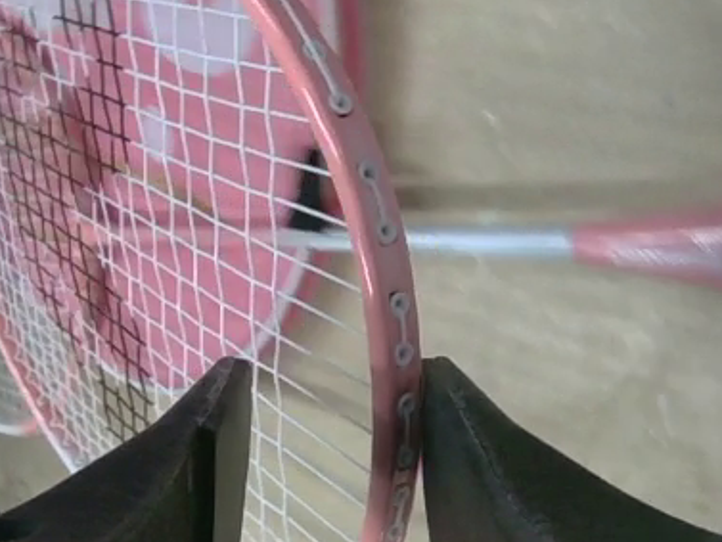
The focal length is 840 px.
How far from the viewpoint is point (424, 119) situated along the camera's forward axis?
0.746 feet

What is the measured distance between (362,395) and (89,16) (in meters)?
0.16

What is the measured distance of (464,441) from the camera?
10.2 cm

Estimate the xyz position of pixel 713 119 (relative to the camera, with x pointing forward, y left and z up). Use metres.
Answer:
(0.177, -0.074, 0.032)

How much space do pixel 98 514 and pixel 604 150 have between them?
0.15 meters

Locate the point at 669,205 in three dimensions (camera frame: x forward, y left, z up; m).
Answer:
(0.188, -0.069, 0.014)

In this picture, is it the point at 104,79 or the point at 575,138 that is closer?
the point at 575,138

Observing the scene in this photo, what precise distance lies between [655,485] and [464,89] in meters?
0.11

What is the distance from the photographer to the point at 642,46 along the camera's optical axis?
18.4 cm

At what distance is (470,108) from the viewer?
0.712 ft

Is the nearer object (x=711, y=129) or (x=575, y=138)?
(x=711, y=129)

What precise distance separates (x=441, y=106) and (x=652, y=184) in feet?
0.20

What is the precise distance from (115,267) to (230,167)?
8.5cm

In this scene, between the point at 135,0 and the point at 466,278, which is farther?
the point at 135,0

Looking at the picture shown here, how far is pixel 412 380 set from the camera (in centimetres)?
12.9

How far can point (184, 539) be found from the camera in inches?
3.27

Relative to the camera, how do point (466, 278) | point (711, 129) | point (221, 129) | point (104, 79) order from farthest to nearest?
point (104, 79) > point (221, 129) > point (466, 278) > point (711, 129)

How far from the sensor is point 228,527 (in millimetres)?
111

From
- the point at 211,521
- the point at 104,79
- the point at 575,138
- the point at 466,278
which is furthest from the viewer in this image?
the point at 104,79

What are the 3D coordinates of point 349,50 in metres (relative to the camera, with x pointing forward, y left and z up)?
(0.226, 0.003, 0.059)

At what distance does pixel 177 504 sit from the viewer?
8.4 centimetres

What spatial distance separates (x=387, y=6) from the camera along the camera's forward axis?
0.23m
